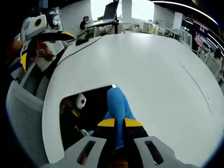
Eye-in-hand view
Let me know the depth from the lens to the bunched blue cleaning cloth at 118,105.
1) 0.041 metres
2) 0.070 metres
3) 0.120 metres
3
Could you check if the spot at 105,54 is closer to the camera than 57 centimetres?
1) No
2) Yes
2
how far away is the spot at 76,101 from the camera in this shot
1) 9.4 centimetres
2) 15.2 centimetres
2
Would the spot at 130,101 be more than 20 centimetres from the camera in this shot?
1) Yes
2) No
2
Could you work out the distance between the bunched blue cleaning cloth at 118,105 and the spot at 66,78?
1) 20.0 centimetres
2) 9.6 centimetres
1
